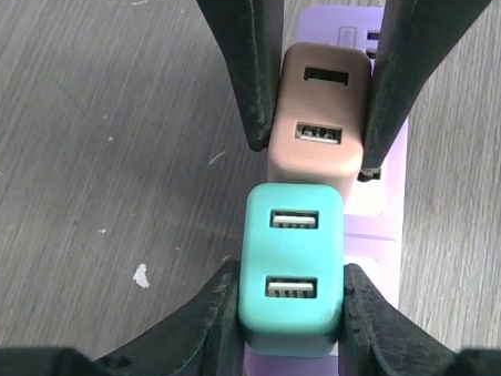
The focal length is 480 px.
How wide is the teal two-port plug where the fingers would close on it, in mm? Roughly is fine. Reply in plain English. 25 mm or so.
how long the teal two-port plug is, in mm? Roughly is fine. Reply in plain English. Estimated 44 mm.
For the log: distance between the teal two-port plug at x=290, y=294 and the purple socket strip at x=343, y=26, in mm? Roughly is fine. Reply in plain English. Approximately 126 mm.
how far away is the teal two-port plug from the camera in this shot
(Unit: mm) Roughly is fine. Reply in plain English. The depth is 118 mm.
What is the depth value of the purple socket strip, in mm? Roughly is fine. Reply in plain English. It's 196 mm away.
